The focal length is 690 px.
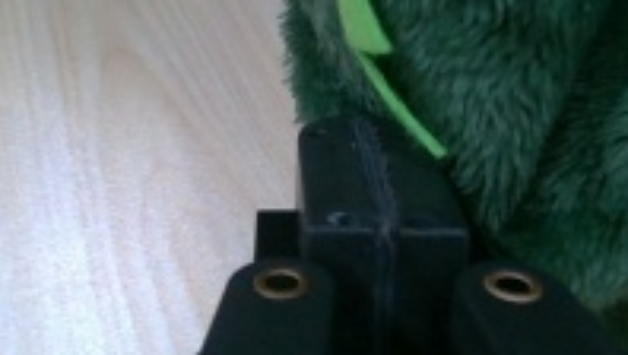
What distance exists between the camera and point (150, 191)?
152mm

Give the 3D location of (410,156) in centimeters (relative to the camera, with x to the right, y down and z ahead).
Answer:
(1.3, -0.3, 9.2)

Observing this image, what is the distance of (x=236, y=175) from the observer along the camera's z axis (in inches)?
5.91

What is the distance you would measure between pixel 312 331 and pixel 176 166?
0.308 ft

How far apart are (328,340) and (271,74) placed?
103 millimetres

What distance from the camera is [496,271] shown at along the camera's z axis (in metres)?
0.076

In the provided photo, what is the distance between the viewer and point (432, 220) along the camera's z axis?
0.080m

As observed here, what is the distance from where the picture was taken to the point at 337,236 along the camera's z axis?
7.8 centimetres

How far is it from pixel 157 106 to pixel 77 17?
0.039m

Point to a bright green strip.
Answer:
(356, 26)

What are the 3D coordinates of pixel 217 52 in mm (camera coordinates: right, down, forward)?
(-23, -31, 165)

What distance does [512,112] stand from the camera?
10.6 centimetres

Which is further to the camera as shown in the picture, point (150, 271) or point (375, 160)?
point (150, 271)

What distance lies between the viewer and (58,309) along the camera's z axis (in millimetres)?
143

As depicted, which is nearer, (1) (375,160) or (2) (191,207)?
(1) (375,160)

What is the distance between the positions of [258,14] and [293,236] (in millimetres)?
91

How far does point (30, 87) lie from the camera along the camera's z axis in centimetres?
16.9
